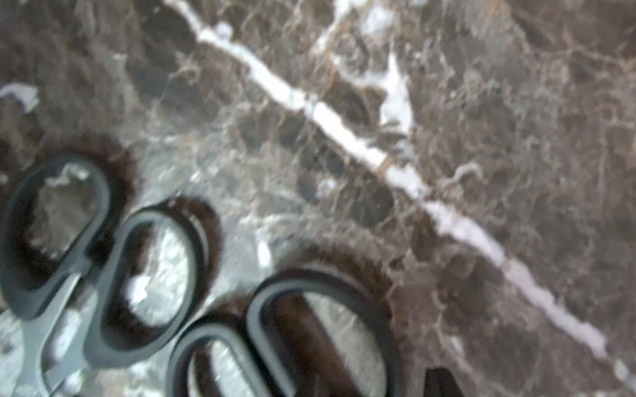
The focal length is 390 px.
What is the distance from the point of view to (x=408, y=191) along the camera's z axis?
0.108 metres

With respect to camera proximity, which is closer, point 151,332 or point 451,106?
point 451,106

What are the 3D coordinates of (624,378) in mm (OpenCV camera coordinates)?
(90, 49, 107)

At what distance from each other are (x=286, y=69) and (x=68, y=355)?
0.342 feet

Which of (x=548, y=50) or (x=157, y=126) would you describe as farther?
(x=157, y=126)

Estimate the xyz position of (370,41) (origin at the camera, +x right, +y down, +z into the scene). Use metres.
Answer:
(0.015, -0.040, 0.103)

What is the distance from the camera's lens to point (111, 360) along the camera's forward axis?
12.5 cm

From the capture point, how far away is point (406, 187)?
10.8 cm

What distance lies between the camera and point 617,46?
3.63 inches

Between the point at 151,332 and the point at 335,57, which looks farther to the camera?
the point at 151,332

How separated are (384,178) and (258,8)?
0.182 ft

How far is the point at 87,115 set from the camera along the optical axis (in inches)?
4.73

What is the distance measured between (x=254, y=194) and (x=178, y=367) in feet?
0.175

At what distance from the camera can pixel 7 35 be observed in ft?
0.394

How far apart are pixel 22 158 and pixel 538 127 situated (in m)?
0.148

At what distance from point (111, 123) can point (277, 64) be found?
0.166 feet

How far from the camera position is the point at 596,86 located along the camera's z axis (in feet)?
0.312

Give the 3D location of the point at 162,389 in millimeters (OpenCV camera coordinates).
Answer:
(-47, 55, 132)

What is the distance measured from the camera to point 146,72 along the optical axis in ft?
0.378

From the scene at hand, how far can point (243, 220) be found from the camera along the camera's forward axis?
0.387 feet

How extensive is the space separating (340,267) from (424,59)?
0.060 m
